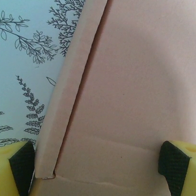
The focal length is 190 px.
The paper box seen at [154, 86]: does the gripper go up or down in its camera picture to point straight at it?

up

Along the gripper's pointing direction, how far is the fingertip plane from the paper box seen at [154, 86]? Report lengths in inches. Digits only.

0.7

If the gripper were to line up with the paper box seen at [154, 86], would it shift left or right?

right

